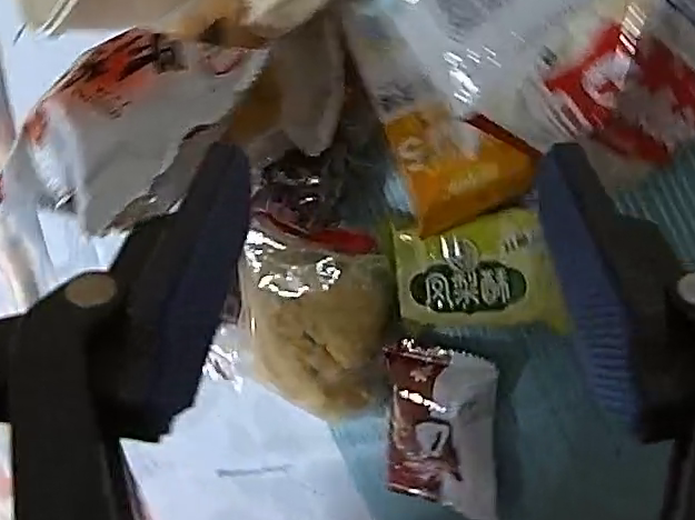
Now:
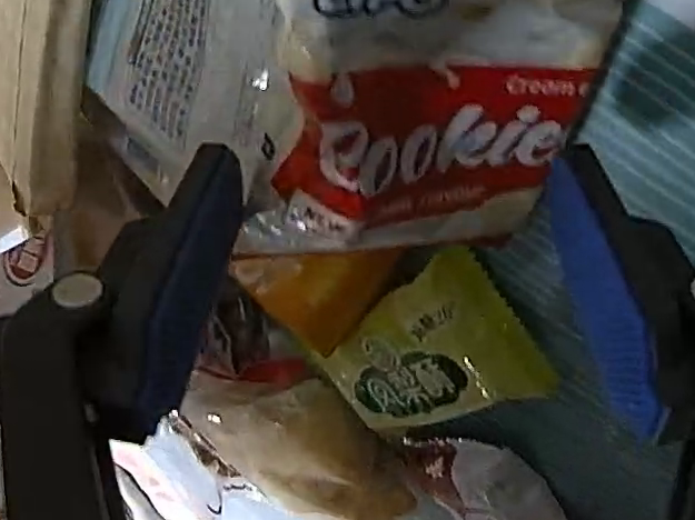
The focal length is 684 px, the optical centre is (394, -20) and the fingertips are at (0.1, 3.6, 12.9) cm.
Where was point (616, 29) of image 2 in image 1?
out of view
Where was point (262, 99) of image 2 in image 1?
[551, 29]
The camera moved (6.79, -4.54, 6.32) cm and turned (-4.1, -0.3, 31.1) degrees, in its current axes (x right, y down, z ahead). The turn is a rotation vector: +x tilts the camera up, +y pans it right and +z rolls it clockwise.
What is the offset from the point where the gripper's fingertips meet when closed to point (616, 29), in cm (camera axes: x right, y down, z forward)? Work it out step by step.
Same point in image 1: out of view, so can't triangulate
Estimated depth ≈ 12.7 cm
Right of the camera ≈ 4.3 cm
Down from the camera ≈ 0.9 cm
Offset = (right, down, depth) - fingertips = (4.3, 0.9, 12.7) - (0.1, 3.6, 12.9) = (4.2, -2.7, -0.2) cm
If I closed now, would that point be between the fingertips? no
